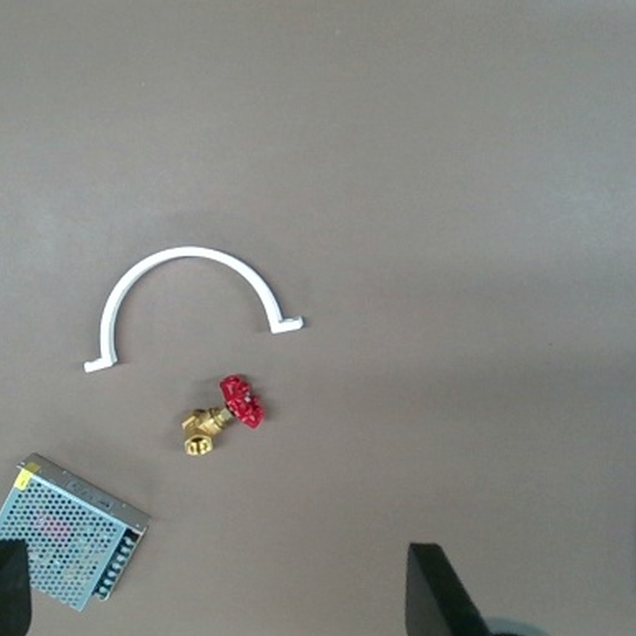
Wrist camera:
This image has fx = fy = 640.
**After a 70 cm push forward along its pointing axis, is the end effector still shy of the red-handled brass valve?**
no

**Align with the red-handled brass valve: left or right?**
left

